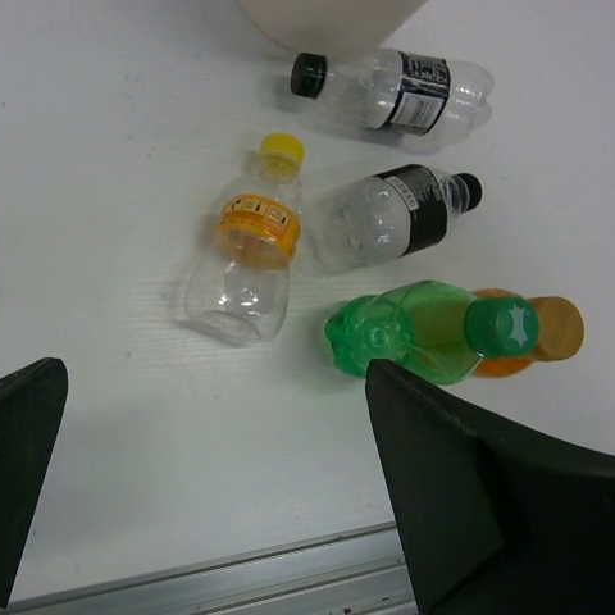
If every pixel's y were replaced by height minus y, which side would the green bottle at pixel (431, 327) land on, left or right?
Answer:
right
Making a two-panel strip of the green bottle at pixel (431, 327) and the orange bottle at pixel (559, 317) arranged as they are in the photo, which panel goes on the right, the orange bottle at pixel (559, 317) or the green bottle at pixel (431, 327)?
Answer:
the orange bottle
Is more or less of the green cap at pixel (500, 323) found on the photo's right half than on its left half?
Answer:
more
To get the orange bottle at pixel (559, 317) sliding toward the yellow cap at pixel (283, 144), which side of it do I hit, left or right, camera view?
Answer:
right
If the yellow cap at pixel (283, 144) were moved farther out on its current side of the gripper, which way would it go in the image, left or right?
Answer:
right
